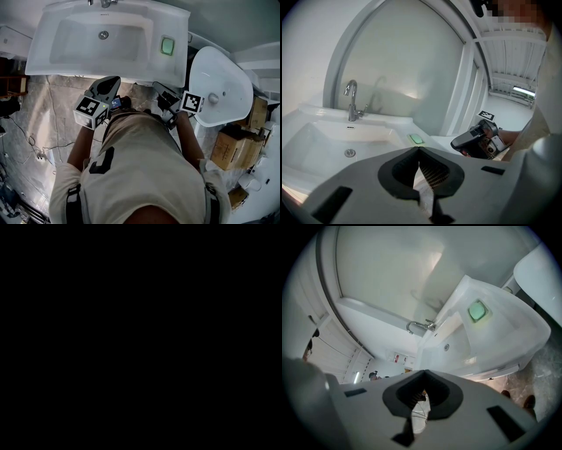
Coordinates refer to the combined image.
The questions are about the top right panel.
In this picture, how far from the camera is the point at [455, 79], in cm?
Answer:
118.2 cm
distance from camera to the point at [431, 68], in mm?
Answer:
821 mm
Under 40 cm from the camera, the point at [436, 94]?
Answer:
No
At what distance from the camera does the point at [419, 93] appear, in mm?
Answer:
833 mm
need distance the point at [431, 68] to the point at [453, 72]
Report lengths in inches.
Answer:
20.9 in
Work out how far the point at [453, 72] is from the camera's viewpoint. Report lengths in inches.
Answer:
43.3 in
